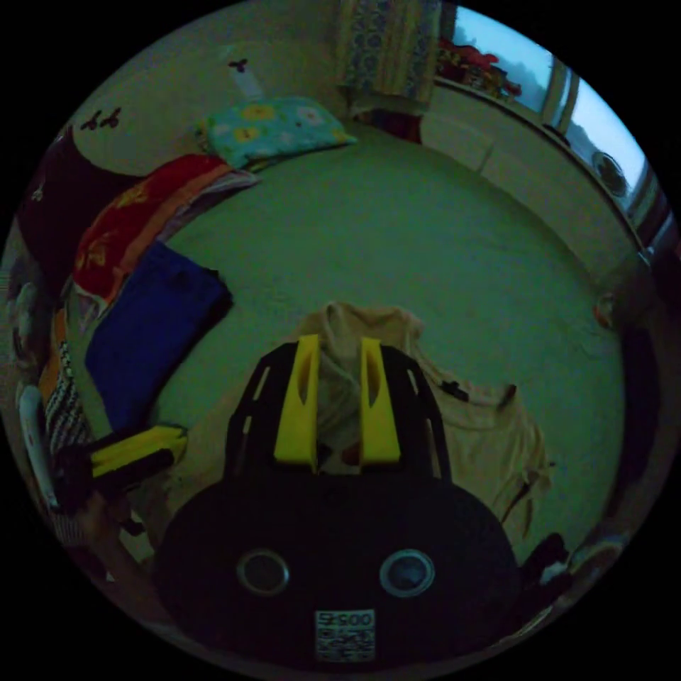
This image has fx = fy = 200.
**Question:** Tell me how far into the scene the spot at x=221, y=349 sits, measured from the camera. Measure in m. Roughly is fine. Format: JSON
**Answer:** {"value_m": 0.32}

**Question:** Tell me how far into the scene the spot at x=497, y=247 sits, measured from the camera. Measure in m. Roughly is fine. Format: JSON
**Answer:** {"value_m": 0.50}

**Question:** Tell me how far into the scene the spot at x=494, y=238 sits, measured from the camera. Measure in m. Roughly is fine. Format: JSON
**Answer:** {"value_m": 0.52}

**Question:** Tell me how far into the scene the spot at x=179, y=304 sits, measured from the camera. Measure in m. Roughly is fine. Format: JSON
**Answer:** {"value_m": 0.31}

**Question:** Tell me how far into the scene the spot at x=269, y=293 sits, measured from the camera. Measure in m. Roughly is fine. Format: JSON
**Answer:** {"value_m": 0.37}

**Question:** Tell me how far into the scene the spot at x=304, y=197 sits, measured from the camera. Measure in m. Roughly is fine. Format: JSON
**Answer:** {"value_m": 0.52}

